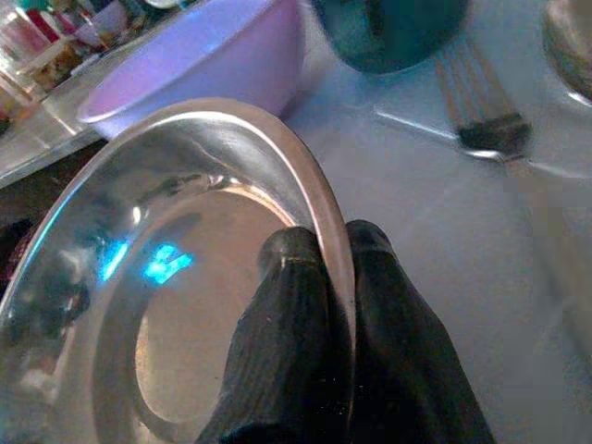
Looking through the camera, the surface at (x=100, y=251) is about 6.4 inches away.
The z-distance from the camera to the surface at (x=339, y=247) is 2.9 inches.
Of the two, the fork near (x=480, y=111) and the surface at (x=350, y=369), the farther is the fork near (x=480, y=111).
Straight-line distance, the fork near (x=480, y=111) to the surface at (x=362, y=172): 1.9 inches.
